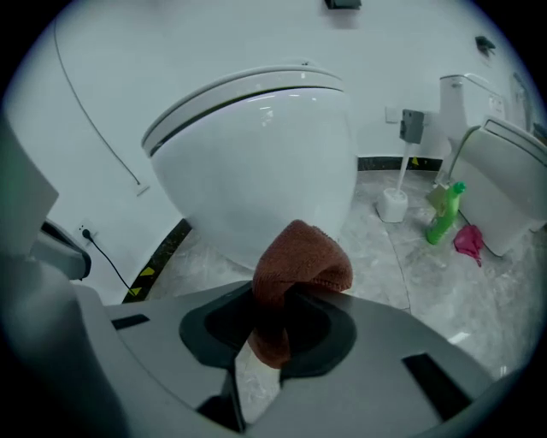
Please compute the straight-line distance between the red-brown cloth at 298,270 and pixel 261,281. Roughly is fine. Roughly 0.03 metres.
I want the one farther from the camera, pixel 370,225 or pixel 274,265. Pixel 370,225.
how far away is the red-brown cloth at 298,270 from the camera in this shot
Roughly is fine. Roughly 0.07 metres.
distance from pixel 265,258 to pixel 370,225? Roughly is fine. Roughly 0.50 metres.
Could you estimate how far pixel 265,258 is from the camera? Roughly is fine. Roughly 0.09 metres.
